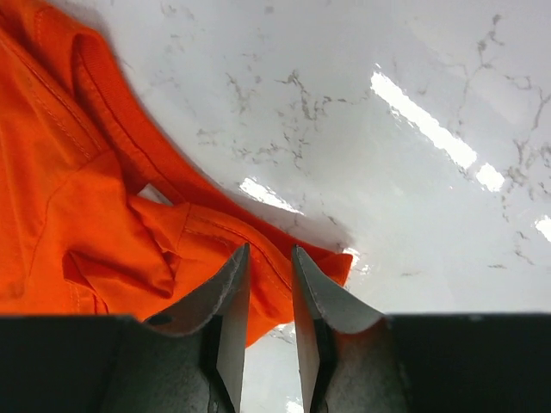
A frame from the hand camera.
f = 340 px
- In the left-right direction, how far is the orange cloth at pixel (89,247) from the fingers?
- Probably 0.111 m to the left.
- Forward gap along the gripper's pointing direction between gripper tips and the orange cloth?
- Around 0.034 m to go.
